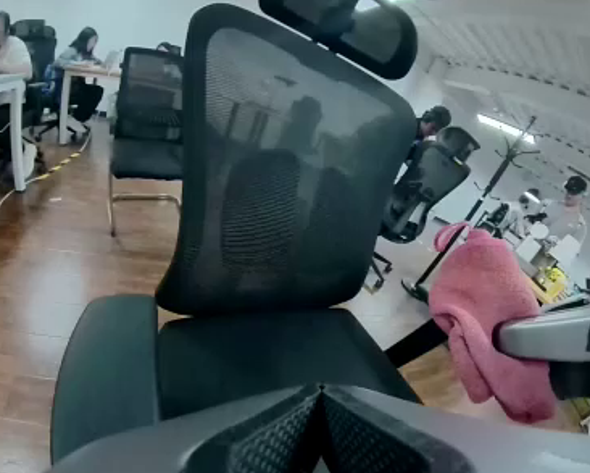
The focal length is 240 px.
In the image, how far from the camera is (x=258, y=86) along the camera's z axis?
1.238 ft

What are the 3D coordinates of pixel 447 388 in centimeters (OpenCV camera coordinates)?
(91.2, 89.0, 111.5)

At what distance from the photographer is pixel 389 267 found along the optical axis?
2044 mm

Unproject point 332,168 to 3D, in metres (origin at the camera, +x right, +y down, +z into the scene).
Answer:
(0.071, -0.131, 0.460)

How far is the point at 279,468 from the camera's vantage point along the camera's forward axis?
0.065 m

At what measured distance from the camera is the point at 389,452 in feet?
0.176

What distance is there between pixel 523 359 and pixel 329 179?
16.17 inches

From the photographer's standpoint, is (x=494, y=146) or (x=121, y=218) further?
(x=494, y=146)

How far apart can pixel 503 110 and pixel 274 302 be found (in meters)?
5.101

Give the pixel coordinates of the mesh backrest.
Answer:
(271, 178)

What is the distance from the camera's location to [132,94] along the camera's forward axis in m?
1.149

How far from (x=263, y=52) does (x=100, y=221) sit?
1427 mm

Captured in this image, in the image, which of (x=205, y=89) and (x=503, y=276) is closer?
(x=503, y=276)

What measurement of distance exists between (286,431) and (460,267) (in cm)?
16.5

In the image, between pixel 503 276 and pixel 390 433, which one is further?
pixel 503 276

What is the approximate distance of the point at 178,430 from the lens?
0.199 feet

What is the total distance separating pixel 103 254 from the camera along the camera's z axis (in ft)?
3.571

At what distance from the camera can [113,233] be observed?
1213mm
